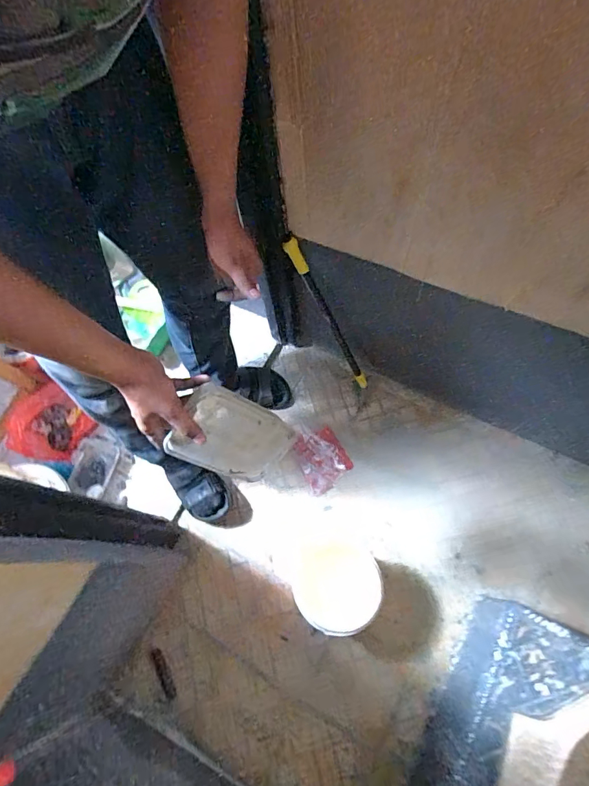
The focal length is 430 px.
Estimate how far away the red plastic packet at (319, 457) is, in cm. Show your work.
Opposite edges: (300, 431), (333, 487)
Actual size ≈ 18.4 cm
Size in pixels = √((333 − 300)² + (487 − 431)²) = 65 px
Distance = focal length × actual size / size in pixels = 430 × 18.4 / 65 = 121.7 cm
